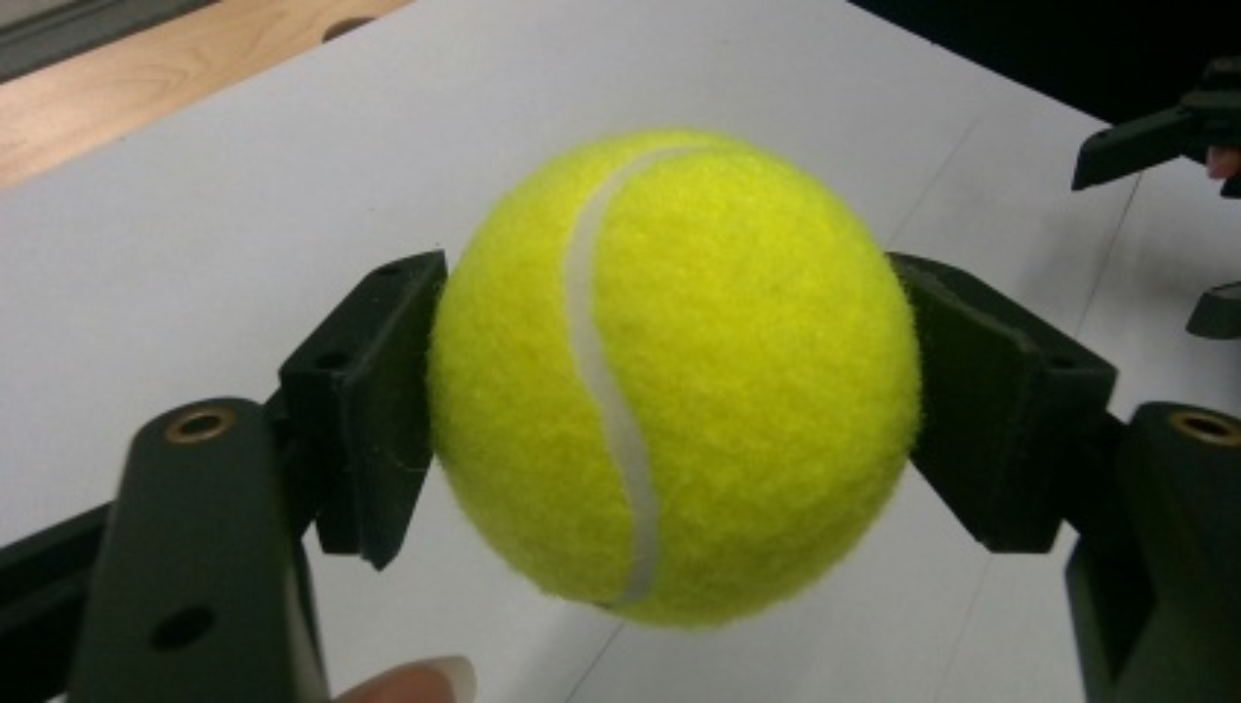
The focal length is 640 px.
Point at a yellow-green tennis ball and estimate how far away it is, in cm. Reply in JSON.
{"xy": [674, 347], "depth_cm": 7.1}
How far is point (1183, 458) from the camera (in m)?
0.065
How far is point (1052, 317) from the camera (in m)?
0.301
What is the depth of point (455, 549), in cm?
20.4
